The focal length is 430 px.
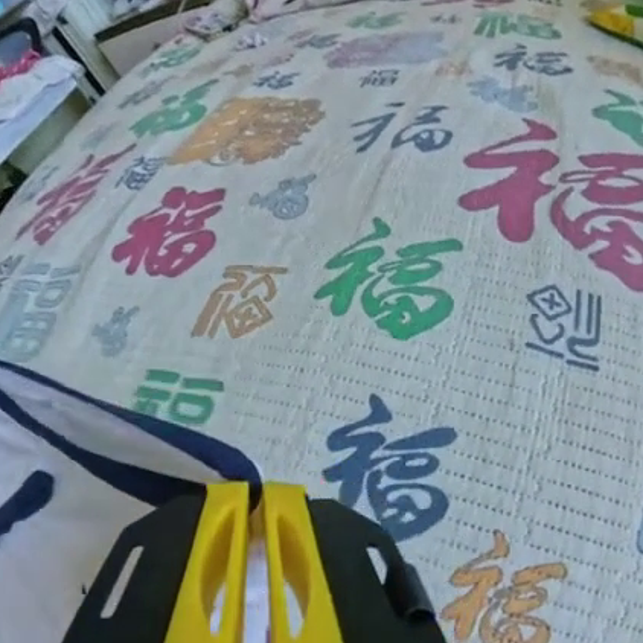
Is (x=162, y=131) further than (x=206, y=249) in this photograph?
Yes

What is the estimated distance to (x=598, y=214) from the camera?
336 millimetres

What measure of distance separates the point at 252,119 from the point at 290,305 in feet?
1.09

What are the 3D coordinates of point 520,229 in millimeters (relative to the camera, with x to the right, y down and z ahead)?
(154, -81, 336)

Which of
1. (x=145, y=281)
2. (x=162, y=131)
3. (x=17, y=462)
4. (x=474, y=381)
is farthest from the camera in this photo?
(x=162, y=131)

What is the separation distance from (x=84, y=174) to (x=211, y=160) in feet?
0.87

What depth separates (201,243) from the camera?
0.41 m

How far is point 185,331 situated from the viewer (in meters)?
0.35

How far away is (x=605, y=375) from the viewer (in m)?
0.25

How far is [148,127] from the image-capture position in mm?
641

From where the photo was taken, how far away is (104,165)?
2.006 feet

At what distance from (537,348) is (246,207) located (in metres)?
0.29

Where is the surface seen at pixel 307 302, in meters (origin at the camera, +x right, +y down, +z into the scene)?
(-0.011, -0.014, 0.329)

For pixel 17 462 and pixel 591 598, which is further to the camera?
pixel 17 462

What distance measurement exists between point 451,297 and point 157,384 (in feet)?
0.74

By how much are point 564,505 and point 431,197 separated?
0.858 ft

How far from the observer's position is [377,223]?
1.196 ft

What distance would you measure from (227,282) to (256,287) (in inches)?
1.18

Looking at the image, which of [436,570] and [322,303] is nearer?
[436,570]

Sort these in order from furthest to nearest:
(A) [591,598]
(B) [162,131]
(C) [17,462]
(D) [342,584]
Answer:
(B) [162,131]
(C) [17,462]
(A) [591,598]
(D) [342,584]

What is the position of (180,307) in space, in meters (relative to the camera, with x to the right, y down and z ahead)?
(-0.119, -0.017, 0.367)

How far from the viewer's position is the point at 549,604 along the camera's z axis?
17.7 cm

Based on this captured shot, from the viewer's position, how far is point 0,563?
10.15 inches
